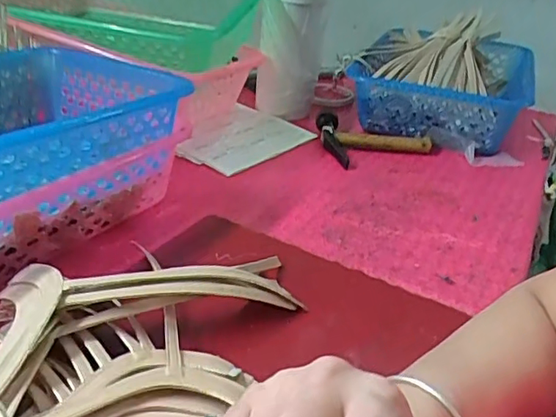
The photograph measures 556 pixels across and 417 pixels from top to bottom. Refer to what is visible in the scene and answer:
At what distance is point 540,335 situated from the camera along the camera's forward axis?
1.049 feet

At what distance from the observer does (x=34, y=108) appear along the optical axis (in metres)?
0.688

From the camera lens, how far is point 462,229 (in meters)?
0.626

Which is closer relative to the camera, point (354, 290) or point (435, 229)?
point (354, 290)

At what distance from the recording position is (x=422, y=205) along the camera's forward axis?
0.670 m

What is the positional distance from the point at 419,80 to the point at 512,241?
0.287 metres

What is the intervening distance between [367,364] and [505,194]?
1.209 ft

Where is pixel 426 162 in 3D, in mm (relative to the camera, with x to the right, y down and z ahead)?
(202, -62, 765)

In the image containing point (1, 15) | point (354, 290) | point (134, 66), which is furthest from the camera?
point (1, 15)

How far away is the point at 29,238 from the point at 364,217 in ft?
1.140

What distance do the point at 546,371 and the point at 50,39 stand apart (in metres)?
0.647

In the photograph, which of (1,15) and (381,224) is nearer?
(381,224)

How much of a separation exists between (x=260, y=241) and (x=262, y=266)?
0.240ft

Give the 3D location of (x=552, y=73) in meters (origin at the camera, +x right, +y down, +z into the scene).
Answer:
(0.615, -0.302, 1.262)

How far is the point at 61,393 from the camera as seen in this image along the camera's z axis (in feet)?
1.170

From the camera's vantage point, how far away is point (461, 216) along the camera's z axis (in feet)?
2.129

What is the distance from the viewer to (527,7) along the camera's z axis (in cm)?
128.4

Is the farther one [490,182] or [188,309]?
[490,182]

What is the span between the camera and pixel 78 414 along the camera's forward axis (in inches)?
13.01

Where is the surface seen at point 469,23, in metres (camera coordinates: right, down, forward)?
(0.310, -0.299, 0.911)

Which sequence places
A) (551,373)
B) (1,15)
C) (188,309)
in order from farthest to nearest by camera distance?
(1,15) → (188,309) → (551,373)

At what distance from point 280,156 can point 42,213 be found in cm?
34.2

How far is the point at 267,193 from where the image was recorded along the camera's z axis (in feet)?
2.194
